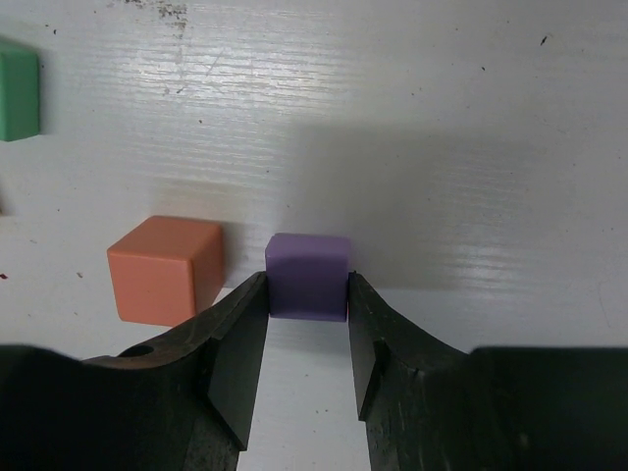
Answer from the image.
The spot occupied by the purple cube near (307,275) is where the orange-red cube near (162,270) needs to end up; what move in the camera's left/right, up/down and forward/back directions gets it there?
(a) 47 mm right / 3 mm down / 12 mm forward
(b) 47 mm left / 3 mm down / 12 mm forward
a
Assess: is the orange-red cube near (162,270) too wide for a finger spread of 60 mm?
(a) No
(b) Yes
a
